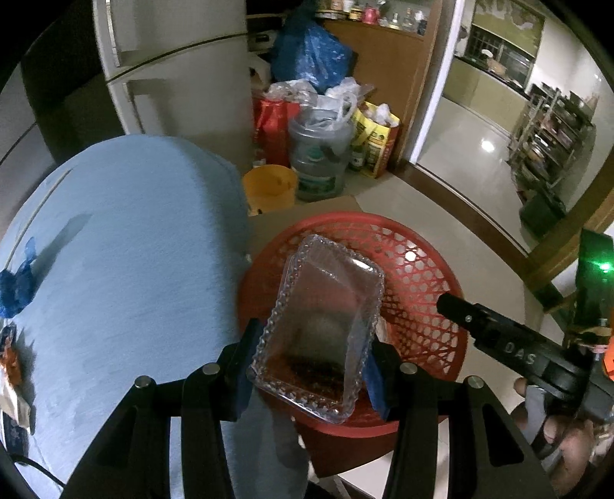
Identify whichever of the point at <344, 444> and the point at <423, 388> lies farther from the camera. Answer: The point at <344, 444>.
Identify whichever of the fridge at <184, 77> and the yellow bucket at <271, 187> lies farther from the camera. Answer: The yellow bucket.
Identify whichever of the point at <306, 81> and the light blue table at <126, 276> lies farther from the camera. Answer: The point at <306, 81>.
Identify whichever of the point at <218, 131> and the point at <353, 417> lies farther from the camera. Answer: The point at <218, 131>.
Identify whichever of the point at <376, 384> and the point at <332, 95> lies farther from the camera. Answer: The point at <332, 95>.
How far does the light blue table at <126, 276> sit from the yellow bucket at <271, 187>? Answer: 0.748 metres.
